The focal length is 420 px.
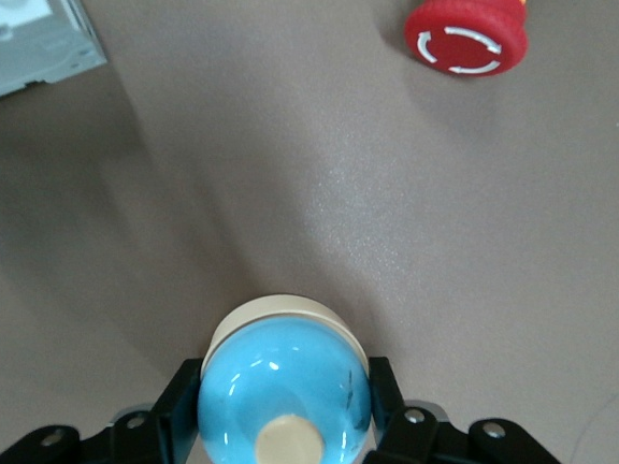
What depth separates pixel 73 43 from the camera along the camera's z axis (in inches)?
4.58

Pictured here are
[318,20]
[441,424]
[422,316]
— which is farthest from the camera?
[422,316]

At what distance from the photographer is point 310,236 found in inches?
6.07

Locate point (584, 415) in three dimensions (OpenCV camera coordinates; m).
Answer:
(0.118, 0.079, 0.178)

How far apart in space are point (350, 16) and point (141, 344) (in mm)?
140

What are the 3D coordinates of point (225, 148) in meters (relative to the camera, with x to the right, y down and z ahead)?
(-0.030, -0.029, 0.146)

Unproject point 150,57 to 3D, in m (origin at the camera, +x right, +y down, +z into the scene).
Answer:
(-0.054, -0.059, 0.139)

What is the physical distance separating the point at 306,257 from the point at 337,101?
0.06 meters

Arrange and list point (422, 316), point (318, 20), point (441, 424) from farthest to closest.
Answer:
point (422, 316)
point (318, 20)
point (441, 424)

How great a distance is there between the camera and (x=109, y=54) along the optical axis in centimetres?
13.8

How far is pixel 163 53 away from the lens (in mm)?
139

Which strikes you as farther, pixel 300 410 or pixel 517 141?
pixel 517 141

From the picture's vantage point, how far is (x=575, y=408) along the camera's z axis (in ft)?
0.58

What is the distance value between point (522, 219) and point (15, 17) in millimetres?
173

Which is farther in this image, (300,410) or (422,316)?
(422,316)

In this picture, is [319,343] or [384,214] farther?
[384,214]

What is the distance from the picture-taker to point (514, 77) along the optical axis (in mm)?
154

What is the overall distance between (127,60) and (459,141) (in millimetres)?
121

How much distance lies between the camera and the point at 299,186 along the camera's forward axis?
15.1 cm

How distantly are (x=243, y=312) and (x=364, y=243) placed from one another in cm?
5.1

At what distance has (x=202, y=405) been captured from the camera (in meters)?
0.13

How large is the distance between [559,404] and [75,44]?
223 mm

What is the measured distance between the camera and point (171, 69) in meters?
0.14
